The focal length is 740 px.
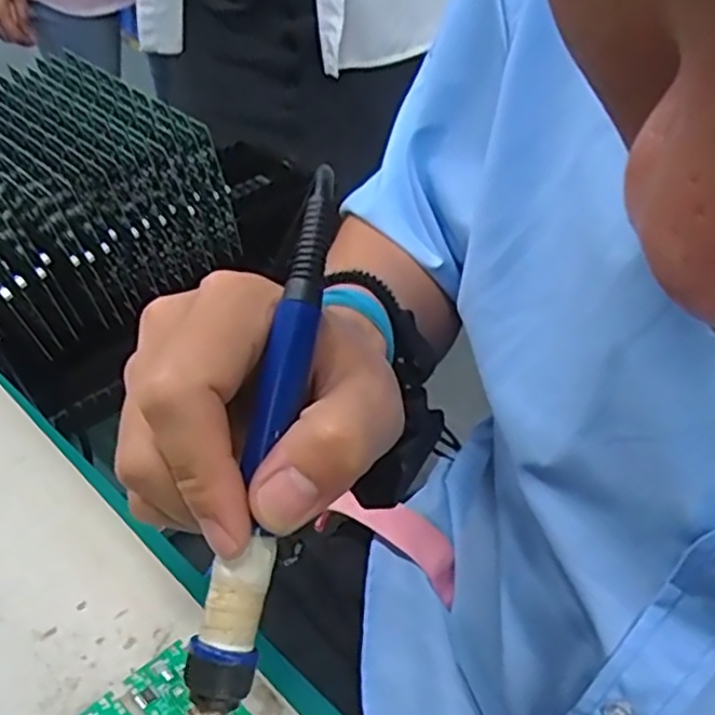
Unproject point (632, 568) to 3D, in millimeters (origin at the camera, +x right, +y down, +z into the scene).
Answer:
(113, 89, 309)

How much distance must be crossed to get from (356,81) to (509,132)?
26.27 inches

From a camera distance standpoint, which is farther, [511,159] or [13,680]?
[511,159]

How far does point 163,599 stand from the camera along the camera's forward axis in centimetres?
27.0

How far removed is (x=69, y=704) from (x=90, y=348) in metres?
0.504

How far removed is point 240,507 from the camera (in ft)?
0.617

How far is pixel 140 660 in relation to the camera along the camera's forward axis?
25.2 centimetres

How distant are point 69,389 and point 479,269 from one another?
0.509 meters

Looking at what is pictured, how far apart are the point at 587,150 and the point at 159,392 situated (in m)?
0.185

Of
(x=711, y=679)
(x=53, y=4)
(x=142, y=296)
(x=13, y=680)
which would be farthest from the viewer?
(x=53, y=4)

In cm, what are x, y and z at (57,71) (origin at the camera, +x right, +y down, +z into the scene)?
(-28.7, -26.7, 71.9)

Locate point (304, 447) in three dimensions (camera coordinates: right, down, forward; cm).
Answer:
(-1.4, 2.4, 19.2)

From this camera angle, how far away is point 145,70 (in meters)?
1.299

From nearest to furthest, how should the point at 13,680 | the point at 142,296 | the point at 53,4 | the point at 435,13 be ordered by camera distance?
the point at 13,680
the point at 142,296
the point at 435,13
the point at 53,4

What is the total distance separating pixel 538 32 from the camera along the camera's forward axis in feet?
0.937

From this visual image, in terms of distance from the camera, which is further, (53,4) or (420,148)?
(53,4)

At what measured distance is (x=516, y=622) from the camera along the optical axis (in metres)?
0.370

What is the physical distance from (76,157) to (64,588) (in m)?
0.449

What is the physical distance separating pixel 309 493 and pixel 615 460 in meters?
0.154

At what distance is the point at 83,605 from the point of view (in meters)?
0.265

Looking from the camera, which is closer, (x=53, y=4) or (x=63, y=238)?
(x=63, y=238)

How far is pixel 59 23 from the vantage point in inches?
44.31

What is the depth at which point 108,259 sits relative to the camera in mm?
656
